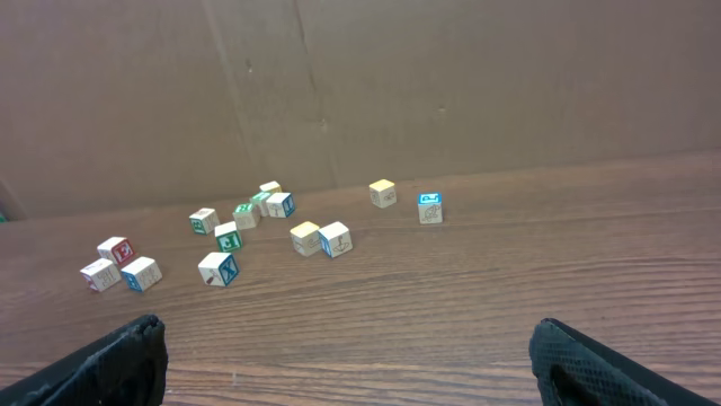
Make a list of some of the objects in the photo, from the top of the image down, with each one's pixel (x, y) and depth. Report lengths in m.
wooden alphabet block: [383, 193]; 0.545 m
white letter cube: [260, 200]; 0.586 m
blue and white block: [278, 204]; 0.572 m
blue and white block: [429, 205]; 0.479 m
wooden alphabet block: [246, 215]; 0.562 m
wooden alphabet block: [203, 221]; 0.567 m
white letter cube: [335, 238]; 0.449 m
white letter cube: [305, 238]; 0.464 m
wooden alphabet block: [228, 238]; 0.508 m
wooden alphabet block: [118, 250]; 0.537 m
blue and white block: [216, 268]; 0.430 m
white letter cube: [143, 272]; 0.461 m
white letter cube: [101, 274]; 0.477 m

